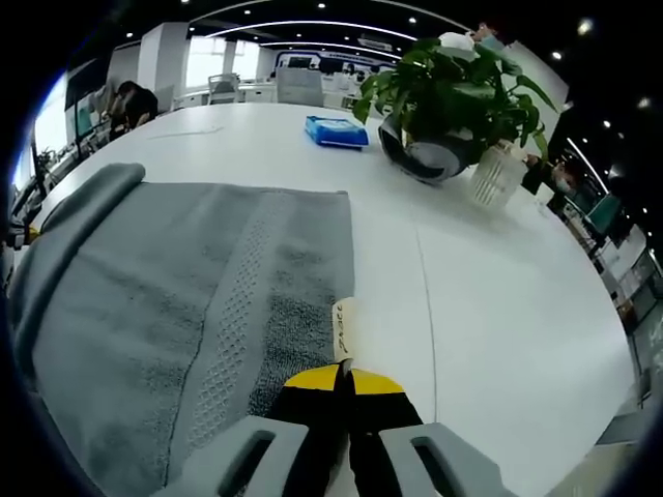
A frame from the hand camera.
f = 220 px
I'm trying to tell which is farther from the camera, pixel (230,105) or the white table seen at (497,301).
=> The farther one is pixel (230,105).
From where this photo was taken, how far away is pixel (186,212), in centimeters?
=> About 17.6 centimeters from the camera.
